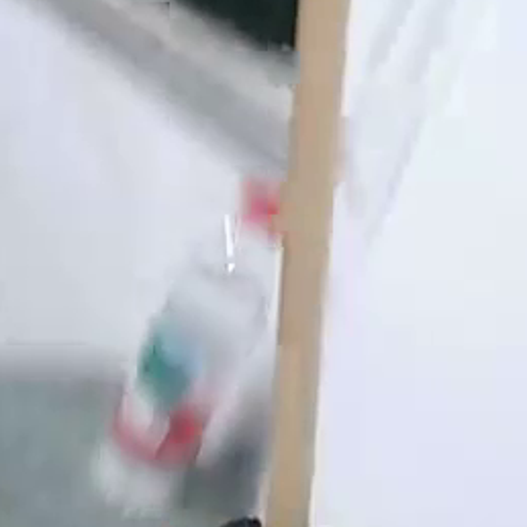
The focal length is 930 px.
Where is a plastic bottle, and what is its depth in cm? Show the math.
Location: (213, 317)
Edge pixels: (151, 325), (240, 370)
Apparent span = √((240 - 151)² + (370 - 325)²) = 100 px
Real span ≈ 6.4 cm
Depth = focal length · real span / apparent span = 930 · 6.4 / 100 = 59.5 cm
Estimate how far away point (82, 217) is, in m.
0.775
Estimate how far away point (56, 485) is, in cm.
62.5
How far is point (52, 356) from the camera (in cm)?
79.4
